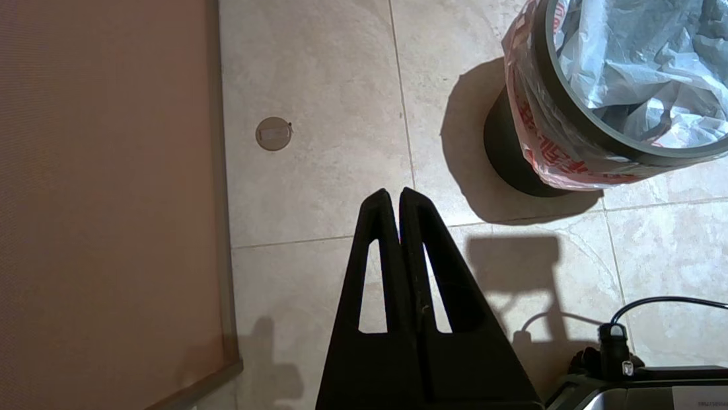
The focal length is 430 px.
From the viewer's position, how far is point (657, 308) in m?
0.678

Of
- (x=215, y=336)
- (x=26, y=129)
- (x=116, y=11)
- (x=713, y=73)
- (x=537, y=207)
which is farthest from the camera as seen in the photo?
(x=537, y=207)

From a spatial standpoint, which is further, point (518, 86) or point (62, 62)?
point (518, 86)

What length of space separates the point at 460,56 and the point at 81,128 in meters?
0.605

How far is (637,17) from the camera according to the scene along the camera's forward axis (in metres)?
0.538

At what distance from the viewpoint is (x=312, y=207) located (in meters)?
0.698

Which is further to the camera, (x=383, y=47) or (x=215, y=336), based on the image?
(x=383, y=47)

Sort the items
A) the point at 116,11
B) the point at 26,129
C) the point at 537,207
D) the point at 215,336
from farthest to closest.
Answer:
the point at 537,207 > the point at 215,336 > the point at 116,11 > the point at 26,129

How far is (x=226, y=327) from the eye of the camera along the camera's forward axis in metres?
0.637

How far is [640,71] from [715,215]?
341mm

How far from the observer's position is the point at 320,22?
77.0 cm

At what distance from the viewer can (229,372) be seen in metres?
0.599

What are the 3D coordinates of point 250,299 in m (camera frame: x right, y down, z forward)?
(-0.179, 0.149, 0.666)

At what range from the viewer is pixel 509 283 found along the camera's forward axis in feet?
2.227

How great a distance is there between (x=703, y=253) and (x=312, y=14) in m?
0.766

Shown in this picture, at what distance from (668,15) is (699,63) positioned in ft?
0.228

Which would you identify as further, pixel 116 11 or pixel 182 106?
pixel 182 106

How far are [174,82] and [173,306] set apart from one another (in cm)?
27.4

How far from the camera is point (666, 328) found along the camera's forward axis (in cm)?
67.3

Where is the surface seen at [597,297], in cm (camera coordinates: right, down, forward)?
(36.8, 14.6, 68.0)

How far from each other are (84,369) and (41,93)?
213 mm

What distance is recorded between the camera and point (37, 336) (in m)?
0.288

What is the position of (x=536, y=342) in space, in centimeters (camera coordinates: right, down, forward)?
(26.6, 21.4, 66.2)
